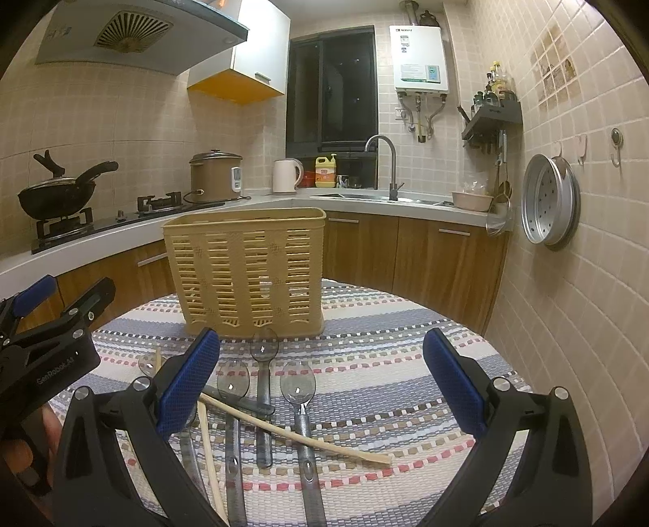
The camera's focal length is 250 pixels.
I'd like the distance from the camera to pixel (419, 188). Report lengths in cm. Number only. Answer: 144.9
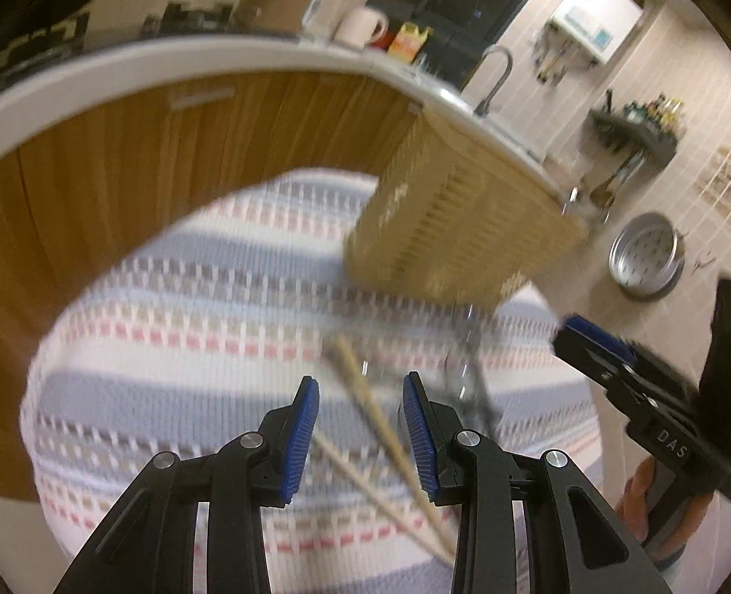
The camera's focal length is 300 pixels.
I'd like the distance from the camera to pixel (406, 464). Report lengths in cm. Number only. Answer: 18.6
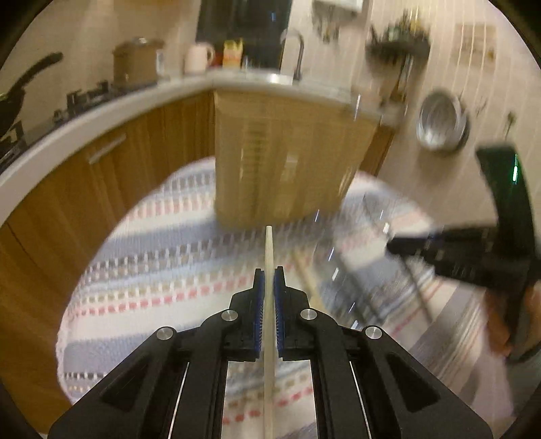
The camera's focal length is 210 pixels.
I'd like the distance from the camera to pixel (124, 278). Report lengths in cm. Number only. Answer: 17.3
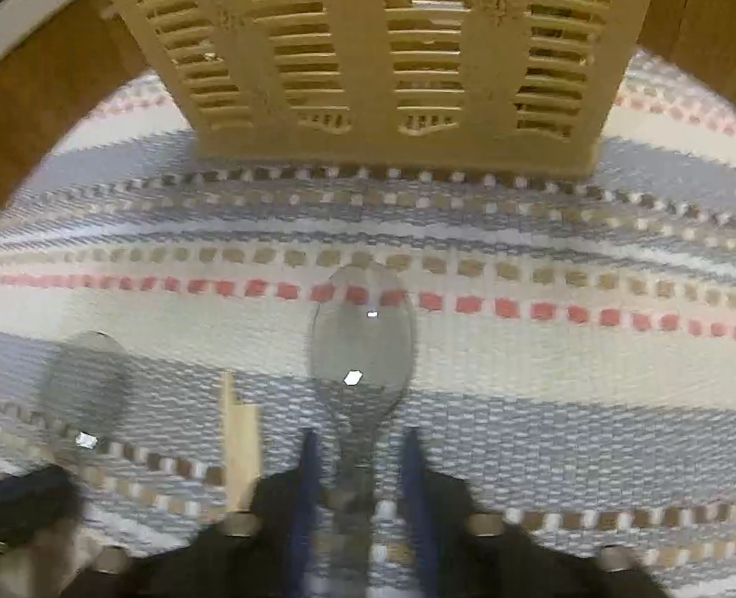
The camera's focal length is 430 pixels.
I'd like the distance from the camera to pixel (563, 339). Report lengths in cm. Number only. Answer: 13.4
